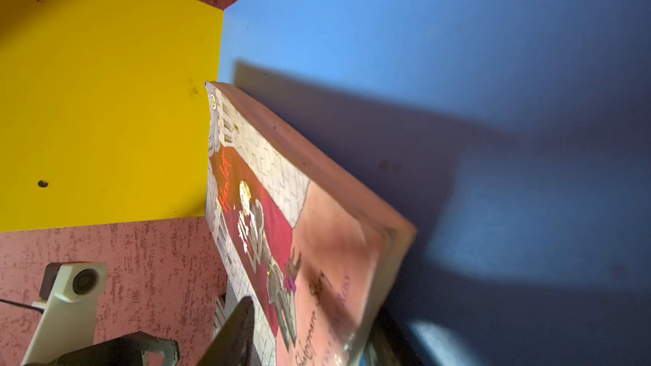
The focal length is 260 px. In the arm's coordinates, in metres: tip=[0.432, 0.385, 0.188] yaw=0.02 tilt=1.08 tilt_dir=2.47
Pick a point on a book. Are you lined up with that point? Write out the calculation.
Book: at (312, 240)
Where the gripper would land, going straight down: (301, 313)
Error right in the picture ≈ 0.015 m
Error up in the picture ≈ 0.027 m
Picture right, in the arm's axes = (cos(yaw), sin(yaw)) = (cos(0.02), sin(0.02)) = (1.000, 0.020)
Picture up, in the arm's axes = (-sin(yaw), cos(yaw)) = (-0.020, 1.000)
Move = error right * picture right + error up * picture up = 0.015 * (1.000, 0.020) + 0.027 * (-0.020, 1.000) = (0.014, 0.027) m
Target = tip + move = (0.432, 0.385) + (0.014, 0.027) = (0.446, 0.412) m
Distance to move = sqrt(0.014^2 + 0.027^2) = 0.030 m
Lined up (within 0.02 m)? 0.030 >= 0.02, so no
